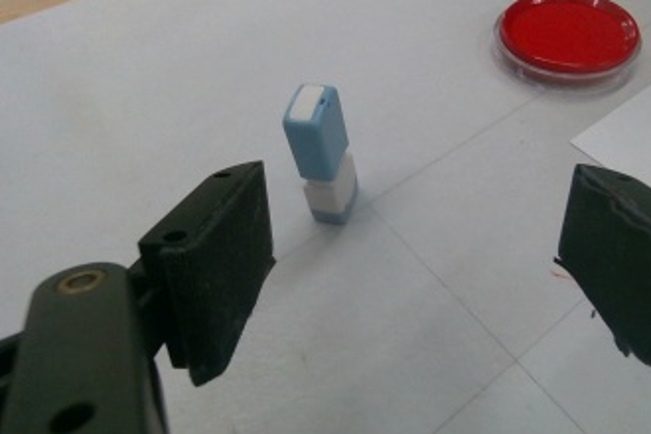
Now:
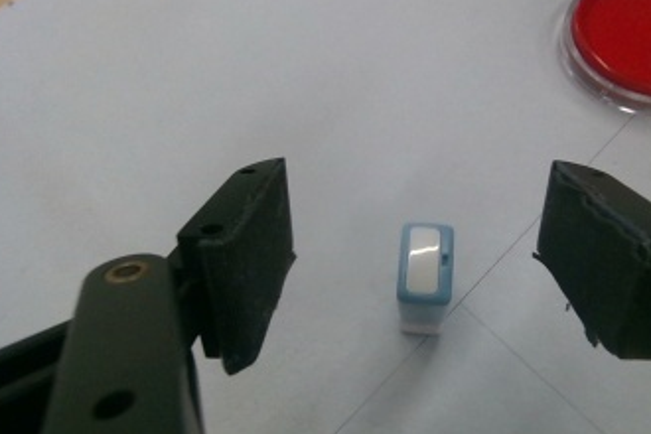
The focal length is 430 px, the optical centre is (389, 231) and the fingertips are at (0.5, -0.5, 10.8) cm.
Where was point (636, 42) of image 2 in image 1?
[551, 37]
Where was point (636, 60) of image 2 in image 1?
[548, 47]
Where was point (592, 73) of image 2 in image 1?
[511, 57]
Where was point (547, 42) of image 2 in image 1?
[482, 42]
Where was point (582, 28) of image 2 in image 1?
[507, 28]
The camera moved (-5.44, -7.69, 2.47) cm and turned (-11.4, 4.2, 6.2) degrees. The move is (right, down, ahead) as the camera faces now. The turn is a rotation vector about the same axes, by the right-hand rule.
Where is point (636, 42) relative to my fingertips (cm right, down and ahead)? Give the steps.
In image 1: (551, 37)
Lens distortion: small
With the camera's turn undone = (551, 37) rotated by (11.4, -4.2, -6.2) degrees = (505, -88)
Shift in x = 505 - 636 = -131 px
Pixels from centre = 505 - 389 = 116 px
Depth = (focal length · move right - pixels from centre · move ahead) / shift = (430 · (-5.44) - 116 · 2.47) / (-131) = (-2339.2 - 286.52) / (-131) = -2625.72 / (-131) = 20.0 cm
Right of the camera ≈ 11.6 cm
Down from the camera ≈ -8.9 cm
From the fingertips = (right, down, depth) - fingertips = (11.6, -8.9, 20.0) - (0.5, -0.5, 10.8) = (11.1, -8.4, 9.2) cm
Between the fingers? no
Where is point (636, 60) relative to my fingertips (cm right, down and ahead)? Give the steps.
In image 1: (548, 47)
Lens distortion: small
With the camera's turn undone = (548, 47) rotated by (11.4, -4.2, -6.2) degrees = (502, -76)
Shift in y = -76 - 60 = -136 px
Pixels from centre = -76 - 231 = -307 px
Depth = (focal length · move down - pixels from centre · move ahead) / shift = (430 · (-7.69) - (-307) · 2.47) / (-136) = (-3306.7 - (-758.29)) / (-136) = -2548.41 / (-136) = 18.7 cm
Right of the camera ≈ 10.8 cm
Down from the camera ≈ -7.6 cm
From the fingertips = (right, down, depth) - fingertips = (10.8, -7.6, 18.7) - (0.5, -0.5, 10.8) = (10.3, -7.1, 7.9) cm
Between the fingers? no
